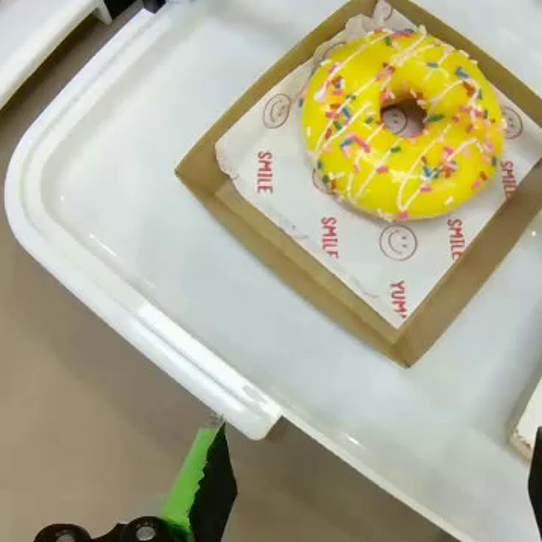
Operator: Would it be wrong to say the part of the cardboard box near <408, 341> is in the right half of the picture?
Robot: no
Operator: Assuming grippers parked at each side edge of the image and the closer one picks things up, will the left gripper pick up the cardboard box near <408, 341>?
Robot: no
